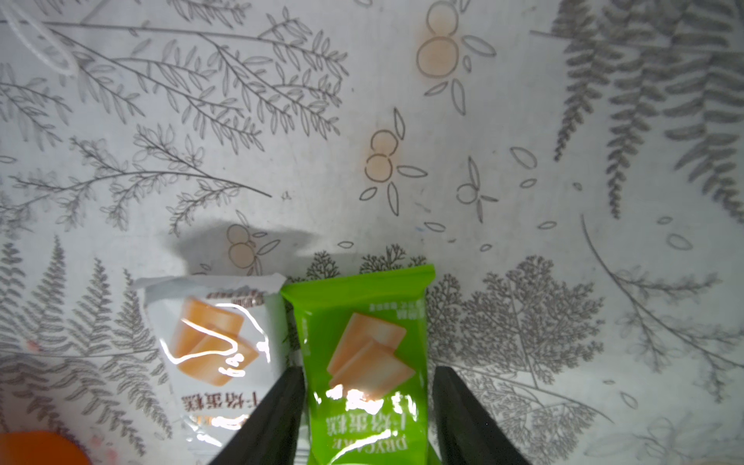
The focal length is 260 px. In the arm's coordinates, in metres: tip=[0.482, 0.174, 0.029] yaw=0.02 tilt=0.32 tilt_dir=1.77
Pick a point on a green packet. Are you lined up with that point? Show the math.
Green packet: at (360, 317)
Spot straight below the gripper: (370, 381)
Gap right in the picture ≈ -0.003 m
Gap up in the picture ≈ 0.026 m
Picture right, in the arm's axes = (cos(yaw), sin(yaw)) = (cos(0.02), sin(0.02)) = (1.000, 0.020)
Picture up, in the arm's axes = (-sin(yaw), cos(yaw)) = (-0.020, 1.000)
Move = gap right × picture right + gap up × picture up = -0.003 × (1.000, 0.020) + 0.026 × (-0.020, 1.000) = (-0.004, 0.026) m
Goal = tip + move = (0.482, 0.174) + (-0.004, 0.026) = (0.478, 0.200) m
Distance to move = √((-0.004)² + 0.026²) = 0.026 m
Lined up (within 0.02 m)? 0.026 ≥ 0.02, so no
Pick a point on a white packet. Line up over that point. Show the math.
White packet: at (218, 318)
Spot straight below the gripper: (370, 381)
Gap right in the picture ≈ -0.051 m
Gap up in the picture ≈ 0.024 m
Picture right, in the arm's axes = (cos(yaw), sin(yaw)) = (cos(0.02), sin(0.02)) = (1.000, 0.020)
Picture up, in the arm's axes = (-sin(yaw), cos(yaw)) = (-0.020, 1.000)
Move = gap right × picture right + gap up × picture up = -0.051 × (1.000, 0.020) + 0.024 × (-0.020, 1.000) = (-0.051, 0.023) m
Goal = tip + move = (0.482, 0.174) + (-0.051, 0.023) = (0.431, 0.197) m
Distance to move = √((-0.051)² + 0.023²) = 0.056 m
Lined up before the move (within 0.02 m)? 0.056 ≥ 0.02, so no
